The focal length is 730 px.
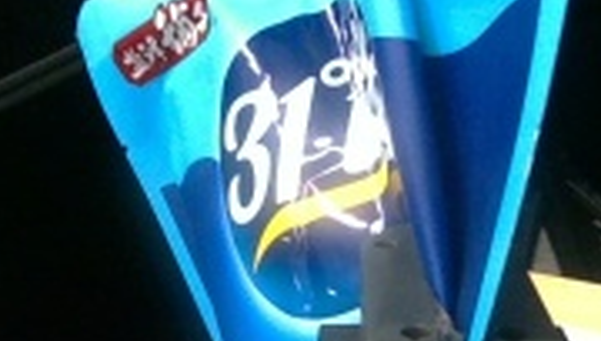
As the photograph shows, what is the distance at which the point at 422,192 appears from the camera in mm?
90

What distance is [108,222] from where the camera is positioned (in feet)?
4.044

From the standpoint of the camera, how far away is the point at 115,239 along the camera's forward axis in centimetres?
123.9

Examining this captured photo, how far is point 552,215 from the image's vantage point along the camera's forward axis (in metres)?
1.601

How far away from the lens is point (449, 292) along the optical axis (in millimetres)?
87

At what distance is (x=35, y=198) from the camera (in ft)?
3.895

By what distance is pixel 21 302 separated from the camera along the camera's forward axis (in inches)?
46.57

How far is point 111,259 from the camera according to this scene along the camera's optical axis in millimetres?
1236

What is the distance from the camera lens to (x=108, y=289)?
1.236m

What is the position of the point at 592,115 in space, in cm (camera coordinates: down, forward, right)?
(-12.3, 159.7, 65.4)
